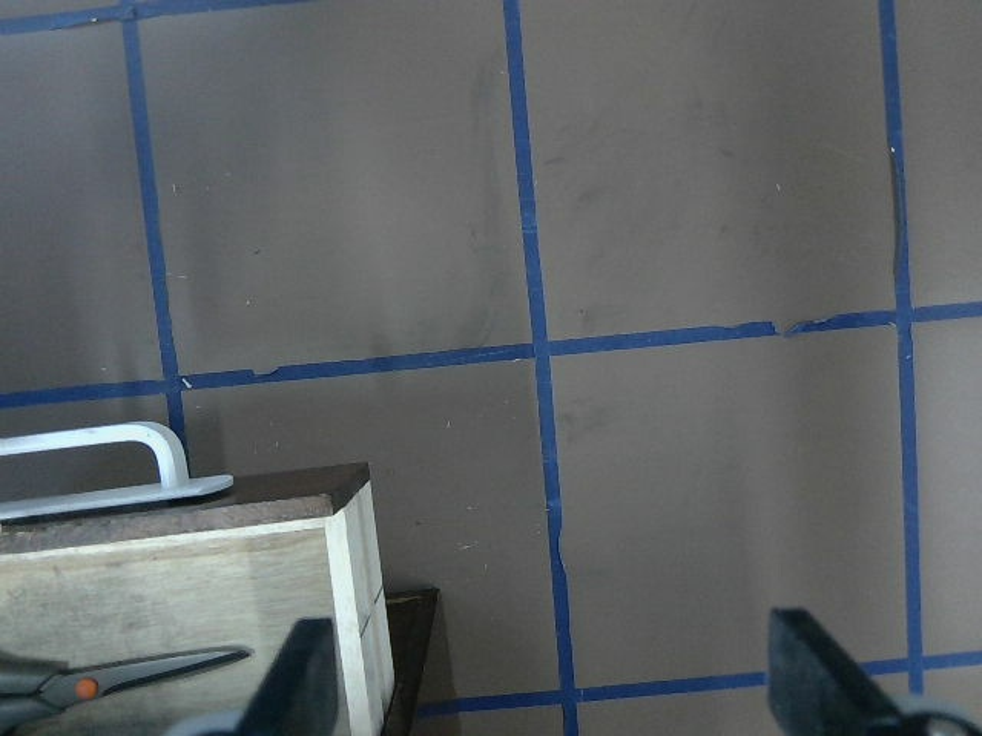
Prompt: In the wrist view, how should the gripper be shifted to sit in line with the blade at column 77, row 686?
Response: left by 22.2 centimetres; down by 12.0 centimetres

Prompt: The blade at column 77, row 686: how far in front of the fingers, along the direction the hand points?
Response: approx. 18.0 centimetres

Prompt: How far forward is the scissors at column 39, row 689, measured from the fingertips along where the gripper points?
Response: approx. 17.9 centimetres

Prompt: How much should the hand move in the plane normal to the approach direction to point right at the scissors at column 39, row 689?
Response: left by 24.1 centimetres; down by 12.1 centimetres

